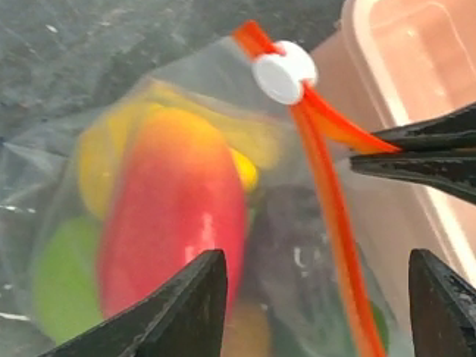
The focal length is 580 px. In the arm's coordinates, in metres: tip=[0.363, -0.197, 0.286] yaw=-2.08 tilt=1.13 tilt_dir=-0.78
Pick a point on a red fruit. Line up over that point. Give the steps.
Red fruit: pixel (178, 204)
Where the gripper would land: (112, 276)
Error right in the image ≈ -0.008 m, ignoring height (the point only appears right of the landing spot because of the viewpoint)
Error up in the image ≈ 0.025 m
Image right, in the arm's axes = (cos(yaw), sin(yaw)) = (cos(-2.08), sin(-2.08)) = (-0.487, -0.873)
Image up, in the arm's axes = (-sin(yaw), cos(yaw)) = (0.873, -0.487)
Move = error right × image right + error up × image up = -0.008 × (-0.487, -0.873) + 0.025 × (0.873, -0.487) = (0.026, -0.005) m
Goal = tip + move = (0.363, -0.197) + (0.026, -0.005) = (0.389, -0.202) m
Distance to move = √(0.026² + (-0.005)²) = 0.026 m
Lined up before the move (within 0.02 m)? 0.026 ≥ 0.02, so no
